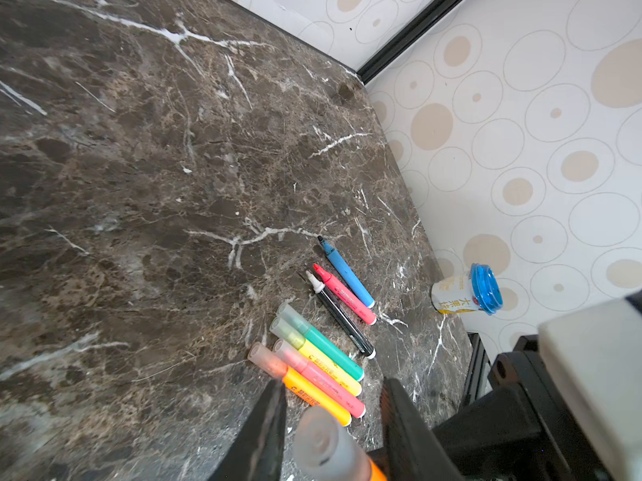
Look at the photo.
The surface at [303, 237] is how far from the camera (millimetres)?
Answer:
approx. 339 mm
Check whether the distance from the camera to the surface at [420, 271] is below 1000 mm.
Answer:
yes
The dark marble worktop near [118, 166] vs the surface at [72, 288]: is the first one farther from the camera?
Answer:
yes
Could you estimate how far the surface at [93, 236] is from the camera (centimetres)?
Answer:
approx. 19.0 cm
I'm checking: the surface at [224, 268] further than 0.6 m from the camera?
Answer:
no
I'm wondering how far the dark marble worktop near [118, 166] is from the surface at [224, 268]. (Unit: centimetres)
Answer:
approx. 10.9 cm
